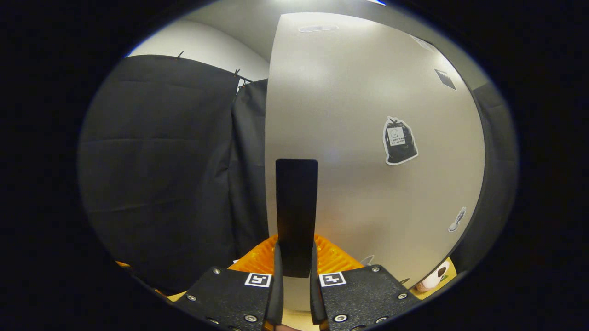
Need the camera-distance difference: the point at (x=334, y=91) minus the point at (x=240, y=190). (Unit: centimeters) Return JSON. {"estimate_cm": -84.4}
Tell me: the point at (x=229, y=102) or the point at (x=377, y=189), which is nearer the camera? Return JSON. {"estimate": "point at (x=377, y=189)"}
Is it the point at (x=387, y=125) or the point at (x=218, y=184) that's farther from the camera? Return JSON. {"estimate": "point at (x=218, y=184)"}
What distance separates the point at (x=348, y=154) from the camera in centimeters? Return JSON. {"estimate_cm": 14.5}
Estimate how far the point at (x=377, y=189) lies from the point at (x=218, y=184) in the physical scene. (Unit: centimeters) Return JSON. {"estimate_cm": 103.8}
